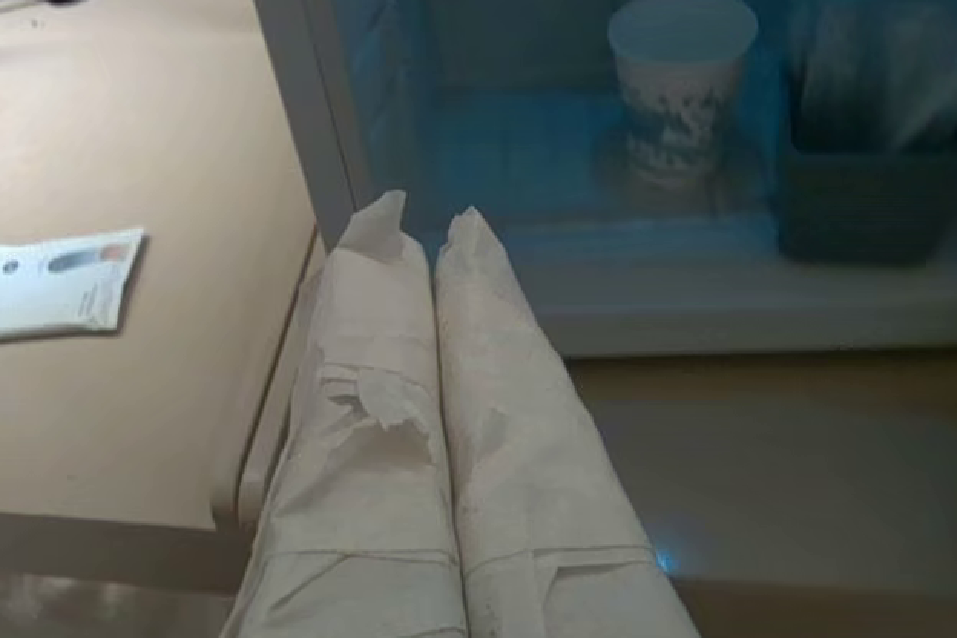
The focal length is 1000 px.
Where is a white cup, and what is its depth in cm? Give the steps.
Location: (681, 29)
Edge pixels: (621, 96), (742, 75)
Span in pixels = √((742 − 621)² + (96 − 75)²) = 123 px
True span ≈ 6.1 cm
Depth = focal length × true span ÷ span in pixels = 1000 × 6.1 ÷ 123 = 49.6 cm
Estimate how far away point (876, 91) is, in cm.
45.7
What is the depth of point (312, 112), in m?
0.459
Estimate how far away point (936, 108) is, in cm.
43.5
